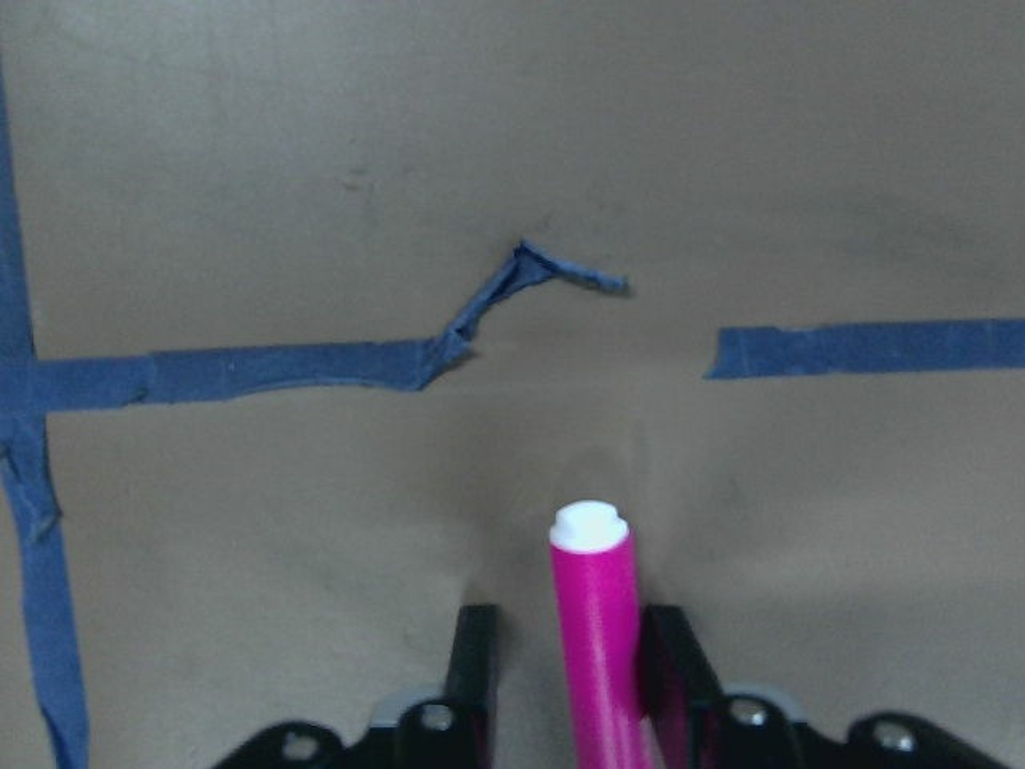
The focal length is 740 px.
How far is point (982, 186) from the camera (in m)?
0.144
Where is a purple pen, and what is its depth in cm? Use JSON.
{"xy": [593, 543], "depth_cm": 13.7}
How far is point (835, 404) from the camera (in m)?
0.149
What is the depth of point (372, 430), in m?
0.145
